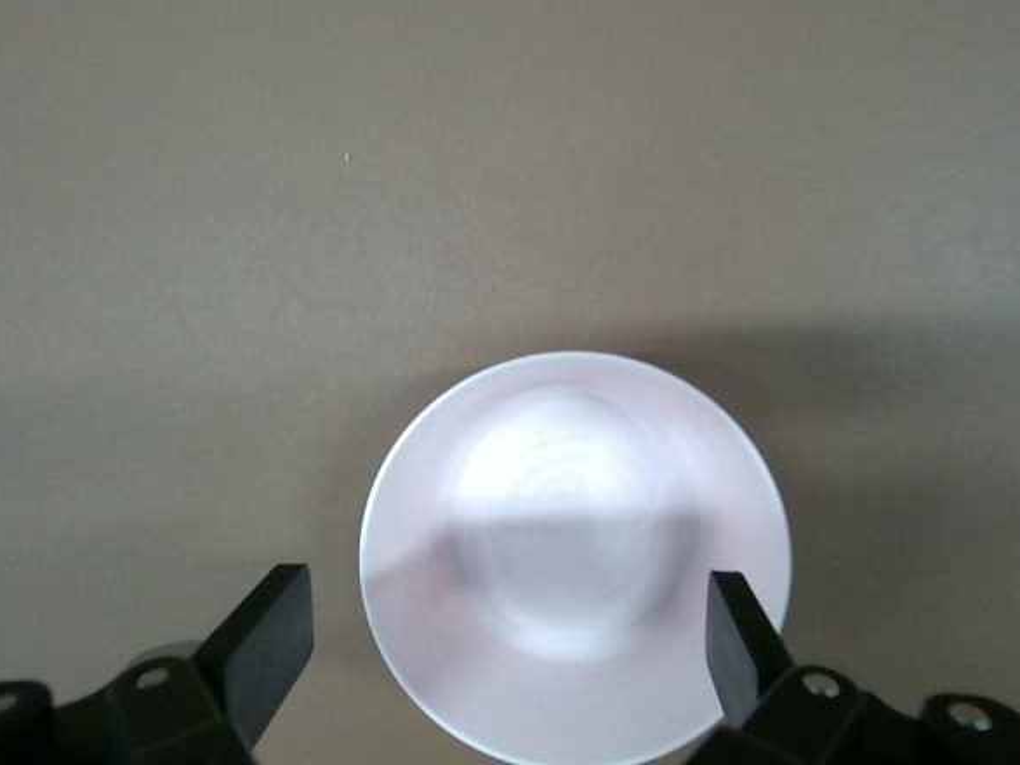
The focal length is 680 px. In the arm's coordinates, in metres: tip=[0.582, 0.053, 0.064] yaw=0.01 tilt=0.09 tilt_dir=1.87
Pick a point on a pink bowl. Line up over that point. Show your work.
Pink bowl: pixel (574, 546)
Spot straight below the gripper: (528, 537)
Offset right in the image ≈ 0.016 m
Offset up in the image ≈ -0.003 m
Image right, in the arm's axes = (cos(yaw), sin(yaw)) = (cos(0.01), sin(0.01)) = (1.000, 0.010)
Image up, in the arm's axes = (-sin(yaw), cos(yaw)) = (-0.010, 1.000)
Move = offset right · image right + offset up · image up = 0.016 · (1.000, 0.010) + (-0.003) · (-0.010, 1.000) = (0.016, -0.003) m
Target = tip + move = (0.582, 0.053) + (0.016, -0.003) = (0.598, 0.050) m
Length of the move = √(0.016² + (-0.003)²) = 0.016 m
Lined up before the move (within 0.02 m)? 0.016 < 0.02, so yes
